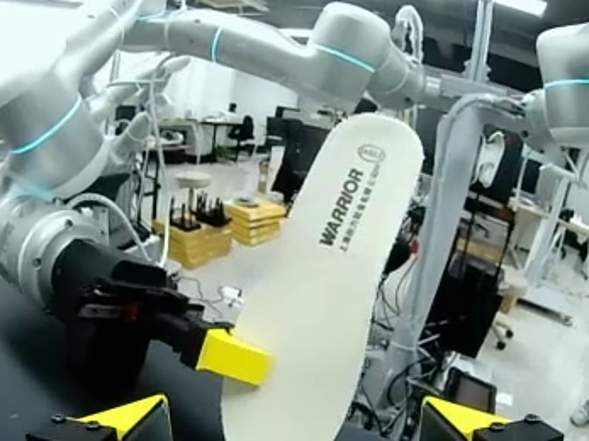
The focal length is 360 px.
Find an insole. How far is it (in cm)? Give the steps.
Location: (306, 311)
Endpoints: (258, 279), (370, 312)
Apparent size = √((370 − 258)² + (312 − 279)²) = 117 px
Physical size ≈ 7.3 cm
Distance from the camera = focal length × physical size ÷ apparent size = 360 × 7.3 ÷ 117 = 22.5 cm
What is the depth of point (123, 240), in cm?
168.5
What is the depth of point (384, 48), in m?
0.51
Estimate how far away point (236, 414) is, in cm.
21.7
